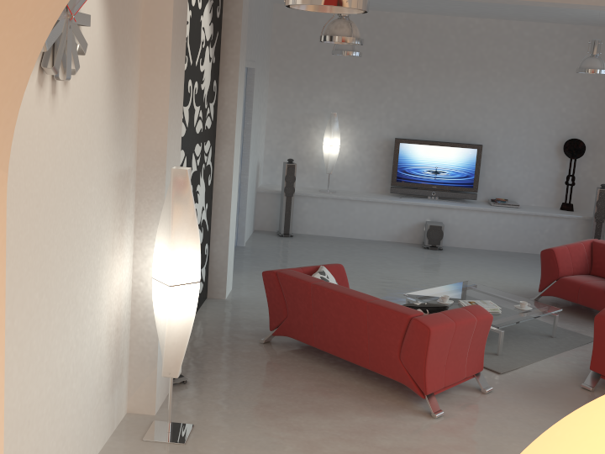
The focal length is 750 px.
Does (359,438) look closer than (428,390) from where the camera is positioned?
Yes

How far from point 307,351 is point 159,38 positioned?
317 centimetres

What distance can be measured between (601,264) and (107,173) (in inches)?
251

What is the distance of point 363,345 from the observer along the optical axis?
5907 millimetres

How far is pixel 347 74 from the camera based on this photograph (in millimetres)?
11663

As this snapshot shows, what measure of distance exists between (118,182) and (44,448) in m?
1.61

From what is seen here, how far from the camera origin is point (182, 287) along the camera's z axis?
4.74 m

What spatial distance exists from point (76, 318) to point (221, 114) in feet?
12.9

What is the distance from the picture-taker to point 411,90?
11.6 metres

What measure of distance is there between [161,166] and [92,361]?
1321mm

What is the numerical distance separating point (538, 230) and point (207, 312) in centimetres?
596

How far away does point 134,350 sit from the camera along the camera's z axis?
17.0ft

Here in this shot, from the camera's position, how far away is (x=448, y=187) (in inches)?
458

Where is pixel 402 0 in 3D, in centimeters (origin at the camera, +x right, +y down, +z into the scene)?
(132, -300, 975)

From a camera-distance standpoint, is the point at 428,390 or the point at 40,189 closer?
the point at 40,189

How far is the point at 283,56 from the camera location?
1168cm

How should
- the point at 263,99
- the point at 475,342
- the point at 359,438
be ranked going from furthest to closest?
the point at 263,99
the point at 475,342
the point at 359,438

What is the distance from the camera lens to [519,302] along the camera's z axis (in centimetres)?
741

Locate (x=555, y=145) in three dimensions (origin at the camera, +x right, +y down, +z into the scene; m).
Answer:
(3.99, -1.29, 11.64)

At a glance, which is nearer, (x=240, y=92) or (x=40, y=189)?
(x=40, y=189)

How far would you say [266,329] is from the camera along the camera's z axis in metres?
7.18

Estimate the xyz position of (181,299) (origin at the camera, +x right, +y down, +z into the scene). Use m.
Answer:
(-0.77, 0.46, 4.75)

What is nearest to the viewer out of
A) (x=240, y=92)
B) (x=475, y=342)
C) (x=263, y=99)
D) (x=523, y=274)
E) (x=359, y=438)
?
(x=359, y=438)
